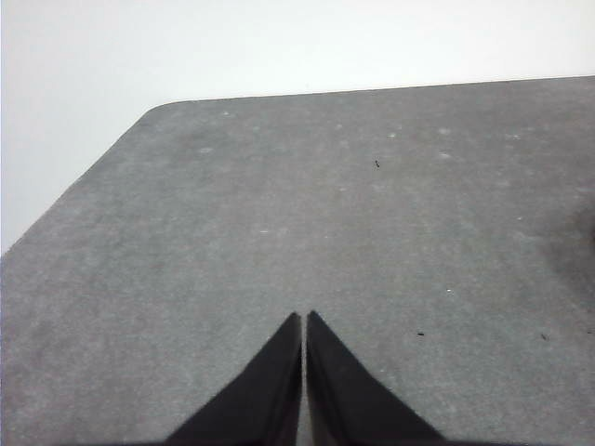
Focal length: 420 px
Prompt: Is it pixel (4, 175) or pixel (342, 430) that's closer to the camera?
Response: pixel (342, 430)

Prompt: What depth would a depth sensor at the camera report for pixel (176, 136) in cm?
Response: 59.0 cm

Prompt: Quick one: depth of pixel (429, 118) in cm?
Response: 57.4 cm

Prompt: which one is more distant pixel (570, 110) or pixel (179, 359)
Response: pixel (570, 110)

